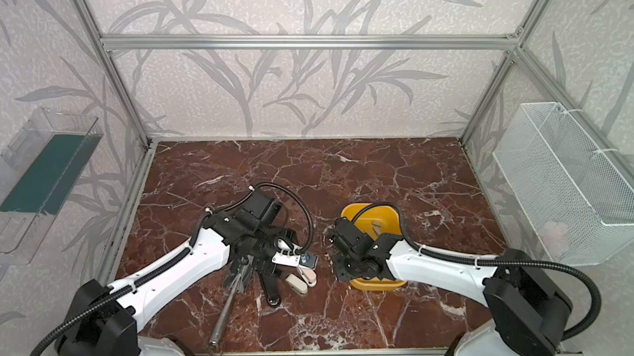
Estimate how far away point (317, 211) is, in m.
1.046
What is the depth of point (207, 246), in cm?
53.8
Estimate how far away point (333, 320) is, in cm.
84.0
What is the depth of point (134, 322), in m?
0.413
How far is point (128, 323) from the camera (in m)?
0.407
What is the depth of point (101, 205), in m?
1.010
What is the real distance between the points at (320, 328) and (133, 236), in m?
0.593
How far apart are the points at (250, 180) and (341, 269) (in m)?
0.458
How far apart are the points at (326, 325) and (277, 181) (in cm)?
47.1
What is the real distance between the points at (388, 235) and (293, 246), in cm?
19.1
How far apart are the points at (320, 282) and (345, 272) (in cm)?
13.0
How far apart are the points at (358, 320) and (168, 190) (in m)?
0.695
